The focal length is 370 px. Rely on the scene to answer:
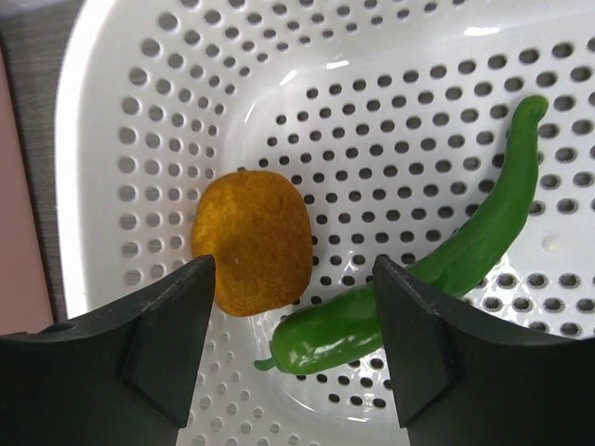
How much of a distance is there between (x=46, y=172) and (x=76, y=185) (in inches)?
6.18

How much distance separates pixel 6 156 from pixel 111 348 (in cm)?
25.1

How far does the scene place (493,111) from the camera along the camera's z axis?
0.526ft

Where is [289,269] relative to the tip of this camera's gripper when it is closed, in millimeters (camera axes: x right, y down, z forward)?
(-1, 3, 11)

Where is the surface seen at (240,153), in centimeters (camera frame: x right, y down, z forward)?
(-3.2, -3.8, 20.0)

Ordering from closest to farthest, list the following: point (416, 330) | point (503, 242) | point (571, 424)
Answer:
1. point (571, 424)
2. point (416, 330)
3. point (503, 242)

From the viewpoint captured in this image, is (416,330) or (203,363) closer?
(416,330)

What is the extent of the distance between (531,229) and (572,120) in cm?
4.8

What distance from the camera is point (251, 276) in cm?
15.6

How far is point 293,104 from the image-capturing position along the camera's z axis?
188mm

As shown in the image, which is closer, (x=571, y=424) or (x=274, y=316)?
(x=571, y=424)

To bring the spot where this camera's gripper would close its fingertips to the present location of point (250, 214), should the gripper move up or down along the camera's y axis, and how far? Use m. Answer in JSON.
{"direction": "up", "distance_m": 0.022}

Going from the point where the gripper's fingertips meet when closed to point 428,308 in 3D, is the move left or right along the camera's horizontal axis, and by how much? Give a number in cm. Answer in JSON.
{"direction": "right", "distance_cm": 3.5}

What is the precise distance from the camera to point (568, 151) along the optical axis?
6.01 inches

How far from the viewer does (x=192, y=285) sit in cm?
12.0

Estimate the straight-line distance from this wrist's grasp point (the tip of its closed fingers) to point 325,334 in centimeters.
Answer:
3.9

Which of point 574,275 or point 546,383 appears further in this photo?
point 574,275

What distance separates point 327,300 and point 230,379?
0.07 m

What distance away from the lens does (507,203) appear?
5.84 inches

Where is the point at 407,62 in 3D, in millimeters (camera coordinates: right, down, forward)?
(50, -74, 168)

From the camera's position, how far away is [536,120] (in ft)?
0.49

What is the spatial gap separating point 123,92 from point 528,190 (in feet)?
0.54

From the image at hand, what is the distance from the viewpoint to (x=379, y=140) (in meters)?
0.18

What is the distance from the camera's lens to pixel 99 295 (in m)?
0.14

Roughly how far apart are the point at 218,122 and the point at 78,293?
104 mm

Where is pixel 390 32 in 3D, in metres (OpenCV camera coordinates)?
(0.041, -0.086, 0.163)

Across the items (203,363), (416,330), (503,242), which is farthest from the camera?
(203,363)
